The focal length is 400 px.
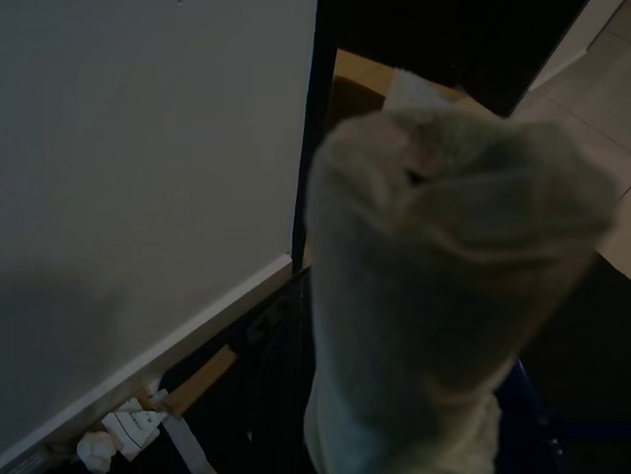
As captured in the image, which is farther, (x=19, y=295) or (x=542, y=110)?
(x=542, y=110)

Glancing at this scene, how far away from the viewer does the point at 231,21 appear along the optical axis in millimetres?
283

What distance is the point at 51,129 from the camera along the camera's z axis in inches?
9.93

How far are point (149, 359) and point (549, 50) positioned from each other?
0.989 m

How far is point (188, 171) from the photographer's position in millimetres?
364

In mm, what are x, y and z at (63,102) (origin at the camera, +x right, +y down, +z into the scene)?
(-157, -81, 245)

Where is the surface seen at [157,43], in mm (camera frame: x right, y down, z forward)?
(-105, -124, 259)

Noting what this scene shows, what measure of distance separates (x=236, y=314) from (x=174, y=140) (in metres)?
0.390

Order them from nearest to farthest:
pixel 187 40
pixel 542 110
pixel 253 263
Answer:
pixel 187 40 < pixel 253 263 < pixel 542 110

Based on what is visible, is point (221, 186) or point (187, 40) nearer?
point (187, 40)

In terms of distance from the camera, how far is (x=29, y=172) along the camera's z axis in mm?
262

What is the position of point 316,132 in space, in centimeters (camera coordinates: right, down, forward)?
(-0.1, -10.9, 43.3)

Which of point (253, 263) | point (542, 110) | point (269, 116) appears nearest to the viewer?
point (269, 116)

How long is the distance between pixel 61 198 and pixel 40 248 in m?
0.050

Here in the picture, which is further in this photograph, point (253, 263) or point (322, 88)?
point (253, 263)

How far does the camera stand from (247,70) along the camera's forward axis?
32.6 cm

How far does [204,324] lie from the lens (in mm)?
604

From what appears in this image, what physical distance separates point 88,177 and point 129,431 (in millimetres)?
436

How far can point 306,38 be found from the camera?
34.0 cm

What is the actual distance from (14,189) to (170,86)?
0.125 metres

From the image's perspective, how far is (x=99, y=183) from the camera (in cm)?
30.6

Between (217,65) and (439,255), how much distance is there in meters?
0.265

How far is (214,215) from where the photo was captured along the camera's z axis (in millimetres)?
441
